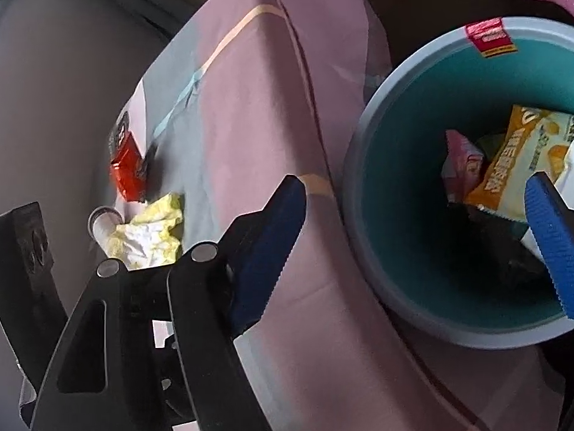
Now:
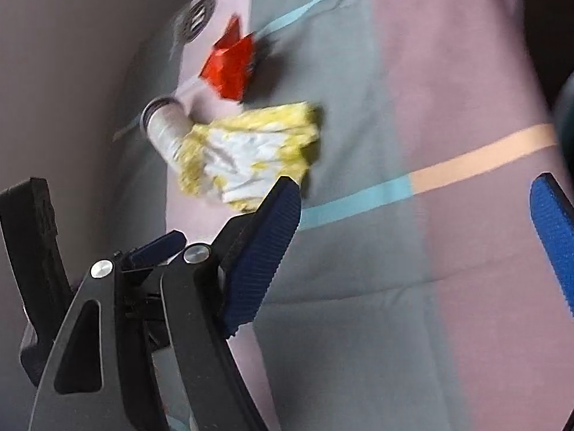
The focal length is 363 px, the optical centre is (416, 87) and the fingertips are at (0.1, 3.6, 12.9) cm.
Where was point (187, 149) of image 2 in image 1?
[113, 245]
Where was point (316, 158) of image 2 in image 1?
[183, 235]
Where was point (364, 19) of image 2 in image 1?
[199, 114]
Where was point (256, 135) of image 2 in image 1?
[148, 225]
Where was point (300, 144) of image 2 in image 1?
[168, 227]
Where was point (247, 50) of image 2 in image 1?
[133, 160]
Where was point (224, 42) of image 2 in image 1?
[118, 157]
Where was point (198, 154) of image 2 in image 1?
[120, 247]
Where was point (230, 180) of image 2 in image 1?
[144, 262]
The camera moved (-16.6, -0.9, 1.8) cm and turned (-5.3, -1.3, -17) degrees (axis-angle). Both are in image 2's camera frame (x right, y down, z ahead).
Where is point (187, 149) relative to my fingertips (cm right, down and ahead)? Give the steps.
In image 1: (113, 245)
Lens distortion: too large to triangulate
Depth by eye ≈ 27.0 cm
Right of the camera ≈ -20.1 cm
Down from the camera ≈ 5.4 cm
From the fingertips = (right, down, depth) - fingertips = (-20.1, 5.4, 27.0) - (0.1, 3.6, 12.9) = (-20.2, 1.8, 14.1) cm
Between the fingers? no
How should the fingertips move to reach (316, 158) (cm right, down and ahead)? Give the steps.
In image 1: (183, 235)
Lens distortion: too large to triangulate
Depth by eye ≈ 26.7 cm
Right of the camera ≈ -7.7 cm
Down from the camera ≈ 5.4 cm
From the fingertips = (right, down, depth) - fingertips = (-7.7, 5.4, 26.7) - (0.1, 3.6, 12.9) = (-7.8, 1.8, 13.8) cm
Between the fingers? no
